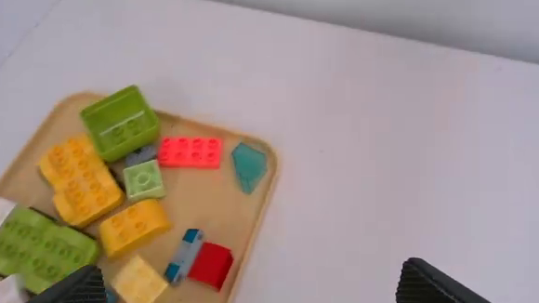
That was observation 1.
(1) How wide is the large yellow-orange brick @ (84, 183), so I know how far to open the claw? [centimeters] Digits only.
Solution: 5.5
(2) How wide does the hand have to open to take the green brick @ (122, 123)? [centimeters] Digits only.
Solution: 6.9
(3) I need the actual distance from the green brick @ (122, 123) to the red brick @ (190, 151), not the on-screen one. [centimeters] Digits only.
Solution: 8.2
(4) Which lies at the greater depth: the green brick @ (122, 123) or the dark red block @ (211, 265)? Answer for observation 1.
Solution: green brick
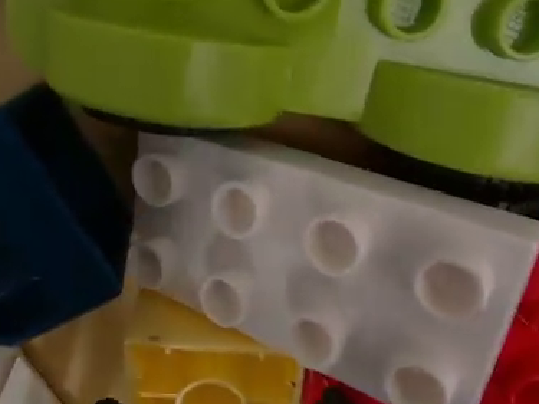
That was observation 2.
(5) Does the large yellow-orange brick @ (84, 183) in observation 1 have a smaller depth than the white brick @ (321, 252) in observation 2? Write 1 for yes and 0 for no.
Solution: 0
